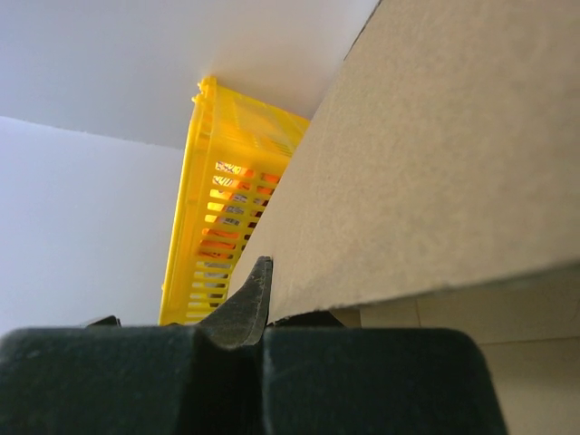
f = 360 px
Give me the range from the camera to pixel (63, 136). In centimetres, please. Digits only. 81.9
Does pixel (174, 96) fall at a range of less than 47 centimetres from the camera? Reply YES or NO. NO
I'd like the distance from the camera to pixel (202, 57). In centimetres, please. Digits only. 64.5
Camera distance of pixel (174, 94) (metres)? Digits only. 0.731
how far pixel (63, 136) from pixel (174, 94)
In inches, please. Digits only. 12.1
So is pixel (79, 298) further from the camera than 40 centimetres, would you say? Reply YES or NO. YES
